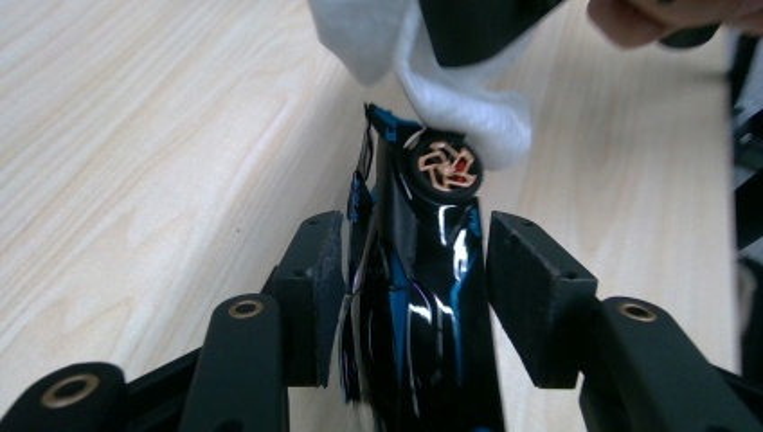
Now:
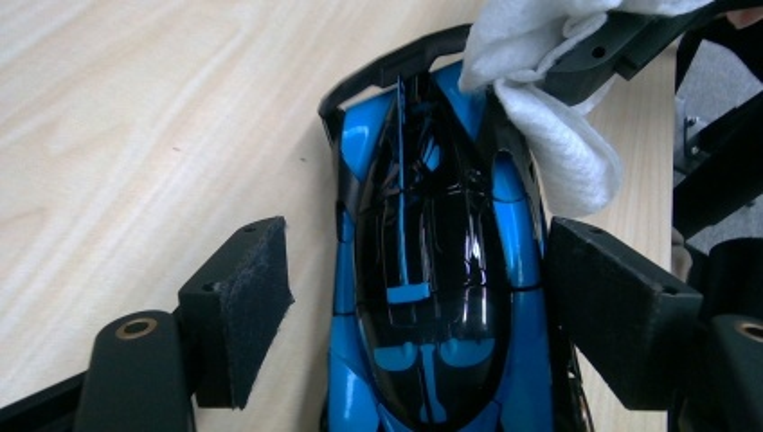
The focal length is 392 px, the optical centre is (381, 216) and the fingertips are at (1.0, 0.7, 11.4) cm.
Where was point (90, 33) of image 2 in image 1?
[154, 121]
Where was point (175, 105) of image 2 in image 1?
[235, 185]
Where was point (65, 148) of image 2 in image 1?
[143, 237]
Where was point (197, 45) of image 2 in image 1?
[249, 122]
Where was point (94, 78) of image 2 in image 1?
[162, 165]
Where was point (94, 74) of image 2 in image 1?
[161, 161]
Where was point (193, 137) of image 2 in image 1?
[253, 217]
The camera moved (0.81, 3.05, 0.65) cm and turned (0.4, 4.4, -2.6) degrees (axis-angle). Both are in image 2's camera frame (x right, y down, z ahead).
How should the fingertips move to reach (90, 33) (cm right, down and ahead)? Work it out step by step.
In image 1: (154, 121)
Lens distortion: small
With the camera's turn undone = (154, 121) rotated by (-0.4, -4.4, 2.6) degrees = (117, 108)
Disparity in y = 108 − 33 = 75 px
Pixels from centre = 108 − 216 = -108 px
Depth = (focal length × move down − pixels from centre × move ahead) ÷ disparity = (392 × 3.05 − (-108) × 0.65) ÷ 75 = (1195.6 − (-70.2)) ÷ 75 = 1265.8 ÷ 75 = 16.9 cm
Right of the camera ≈ -12.7 cm
Down from the camera ≈ -8.0 cm
Offset = (right, down, depth) − fingertips = (-12.7, -8.0, 16.9) − (1.0, 0.7, 11.4) = (-13.7, -8.7, 5.5) cm
Between the fingers? no
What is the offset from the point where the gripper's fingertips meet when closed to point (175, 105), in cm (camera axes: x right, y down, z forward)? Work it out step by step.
In image 1: (235, 185)
Lens distortion: small
With the camera's turn undone = (235, 185) rotated by (-0.4, -4.4, 2.6) degrees = (201, 179)
Disparity in y = 179 − 105 = 74 px
Pixels from centre = 179 − 216 = -37 px
Depth = (focal length × move down − pixels from centre × move ahead) ÷ disparity = (392 × 3.05 − (-37) × 0.65) ÷ 74 = (1195.6 − (-24.05)) ÷ 74 = 1219.65 ÷ 74 = 16.5 cm
Right of the camera = (x − centre x) × depth ÷ focal length = (175 − 381) × 16.5 ÷ 392 = -8.7 cm
Down from the camera = (y − centre y) × depth ÷ focal length = (105 − 216) × 16.5 ÷ 392 = -4.7 cm
Offset = (right, down, depth) − fingertips = (-8.7, -4.7, 16.5) − (1.0, 0.7, 11.4) = (-9.7, -5.4, 5.1) cm
Between the fingers? no
